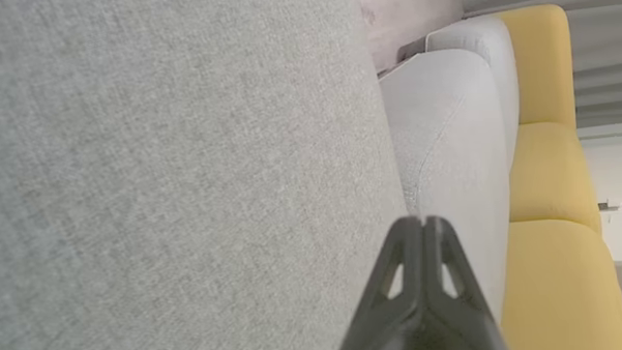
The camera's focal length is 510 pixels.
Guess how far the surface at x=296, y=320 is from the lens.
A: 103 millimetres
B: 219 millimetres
B: 219 millimetres
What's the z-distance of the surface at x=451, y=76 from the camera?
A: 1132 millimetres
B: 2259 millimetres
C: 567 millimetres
A: 1132 millimetres
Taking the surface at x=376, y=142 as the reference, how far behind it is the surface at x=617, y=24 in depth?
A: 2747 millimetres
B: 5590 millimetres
A: 2747 millimetres
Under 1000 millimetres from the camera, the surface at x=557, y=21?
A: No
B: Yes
A: No
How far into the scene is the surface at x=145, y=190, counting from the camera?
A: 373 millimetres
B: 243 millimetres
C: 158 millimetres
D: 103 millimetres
C: 158 millimetres
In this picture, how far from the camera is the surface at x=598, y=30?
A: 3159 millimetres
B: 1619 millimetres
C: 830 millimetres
A: 3159 millimetres
